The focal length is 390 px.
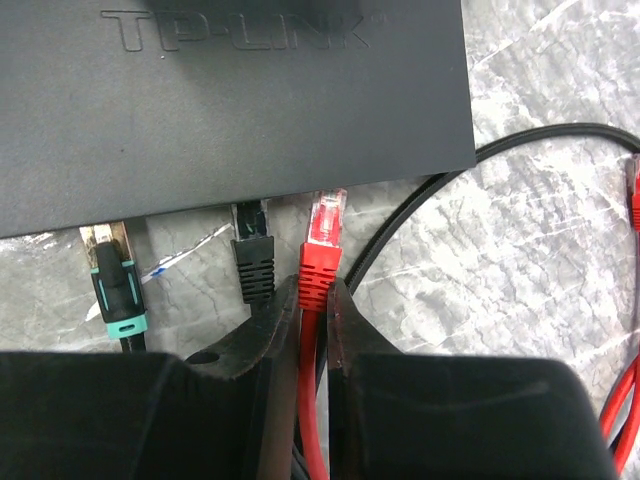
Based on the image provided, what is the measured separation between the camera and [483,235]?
0.187 metres

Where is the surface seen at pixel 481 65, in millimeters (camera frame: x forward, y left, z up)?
(179, -70, 79)

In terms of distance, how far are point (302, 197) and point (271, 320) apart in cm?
6.4

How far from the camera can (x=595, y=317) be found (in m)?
0.222

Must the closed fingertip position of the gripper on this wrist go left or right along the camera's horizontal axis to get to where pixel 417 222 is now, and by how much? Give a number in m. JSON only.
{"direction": "right", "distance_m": 0.045}

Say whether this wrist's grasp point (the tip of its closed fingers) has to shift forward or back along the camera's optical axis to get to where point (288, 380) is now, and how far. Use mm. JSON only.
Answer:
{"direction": "back", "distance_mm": 53}

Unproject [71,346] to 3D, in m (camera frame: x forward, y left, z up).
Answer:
(0.126, 0.083, -0.035)

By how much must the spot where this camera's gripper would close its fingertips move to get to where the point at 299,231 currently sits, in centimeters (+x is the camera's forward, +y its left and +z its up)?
(0.3, 0.6, 2.1)

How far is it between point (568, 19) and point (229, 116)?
188 mm

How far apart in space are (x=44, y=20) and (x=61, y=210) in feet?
0.156

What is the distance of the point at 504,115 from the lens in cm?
18.6

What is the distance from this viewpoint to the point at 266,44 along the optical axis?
0.118m

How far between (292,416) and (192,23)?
0.373 feet

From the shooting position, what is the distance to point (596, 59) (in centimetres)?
20.7

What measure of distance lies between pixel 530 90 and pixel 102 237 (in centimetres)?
19.6

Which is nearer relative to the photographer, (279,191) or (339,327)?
(339,327)

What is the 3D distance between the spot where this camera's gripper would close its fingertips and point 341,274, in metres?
0.016

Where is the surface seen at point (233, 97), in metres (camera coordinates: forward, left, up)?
(0.115, 0.028, 0.041)

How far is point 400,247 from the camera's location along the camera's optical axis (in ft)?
0.557

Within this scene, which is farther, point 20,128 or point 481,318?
point 481,318

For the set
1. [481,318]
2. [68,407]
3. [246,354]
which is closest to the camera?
[68,407]

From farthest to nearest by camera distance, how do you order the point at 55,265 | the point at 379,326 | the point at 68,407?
the point at 379,326, the point at 55,265, the point at 68,407

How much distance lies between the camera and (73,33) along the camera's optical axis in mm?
100

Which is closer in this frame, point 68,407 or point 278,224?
point 68,407

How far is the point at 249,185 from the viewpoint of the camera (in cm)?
11.8

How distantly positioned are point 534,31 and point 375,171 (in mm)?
128

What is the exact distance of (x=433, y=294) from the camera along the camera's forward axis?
7.02 inches
